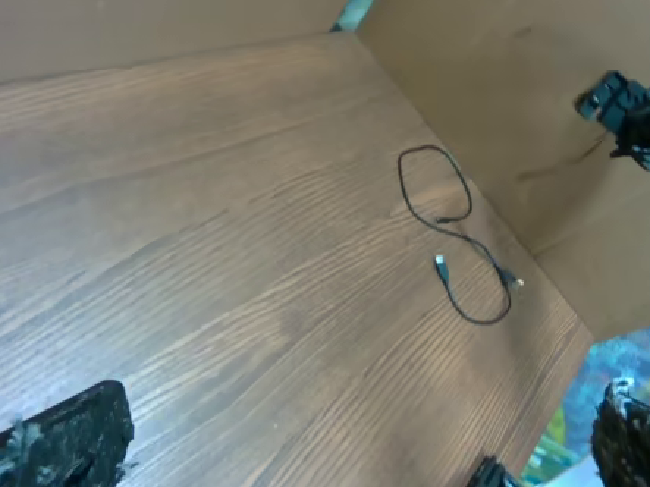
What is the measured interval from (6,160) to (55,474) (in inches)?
23.17

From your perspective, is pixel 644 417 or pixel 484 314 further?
pixel 484 314

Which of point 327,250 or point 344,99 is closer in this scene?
point 327,250

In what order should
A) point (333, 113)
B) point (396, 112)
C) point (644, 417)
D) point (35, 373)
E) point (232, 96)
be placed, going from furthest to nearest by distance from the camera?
point (396, 112), point (333, 113), point (232, 96), point (35, 373), point (644, 417)

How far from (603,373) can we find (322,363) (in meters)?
0.664

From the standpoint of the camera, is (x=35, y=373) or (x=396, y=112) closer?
(x=35, y=373)

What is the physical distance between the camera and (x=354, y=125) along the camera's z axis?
862 mm

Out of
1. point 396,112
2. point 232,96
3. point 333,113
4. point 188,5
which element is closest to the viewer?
point 188,5

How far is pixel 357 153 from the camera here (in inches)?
32.68

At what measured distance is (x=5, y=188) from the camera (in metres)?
0.546

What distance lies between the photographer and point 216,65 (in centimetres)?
77.6

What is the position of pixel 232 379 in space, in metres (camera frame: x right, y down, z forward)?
(-0.104, 0.154, 0.554)

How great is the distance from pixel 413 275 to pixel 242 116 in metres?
0.364

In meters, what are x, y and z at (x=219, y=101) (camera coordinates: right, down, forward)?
(-0.159, -0.216, 0.744)

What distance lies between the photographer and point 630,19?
0.660m

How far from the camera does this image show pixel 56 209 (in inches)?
22.05

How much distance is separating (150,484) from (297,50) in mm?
729

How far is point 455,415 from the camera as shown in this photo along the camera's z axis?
0.666 meters

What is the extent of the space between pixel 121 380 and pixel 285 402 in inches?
7.07

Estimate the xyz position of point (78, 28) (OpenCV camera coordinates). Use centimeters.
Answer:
(-29.6, -26.0, 60.0)

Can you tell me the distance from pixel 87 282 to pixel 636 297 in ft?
2.837

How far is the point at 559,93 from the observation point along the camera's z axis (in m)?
0.770

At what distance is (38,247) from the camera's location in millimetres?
532
